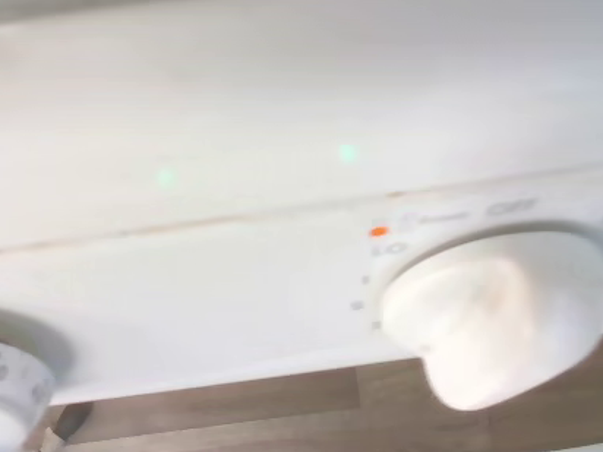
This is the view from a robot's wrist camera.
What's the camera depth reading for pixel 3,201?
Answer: 15.2 cm
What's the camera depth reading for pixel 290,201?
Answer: 16.3 cm
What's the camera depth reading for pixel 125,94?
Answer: 14.2 cm
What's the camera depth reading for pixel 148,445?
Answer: 105.2 cm
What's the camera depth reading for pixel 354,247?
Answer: 18.3 cm
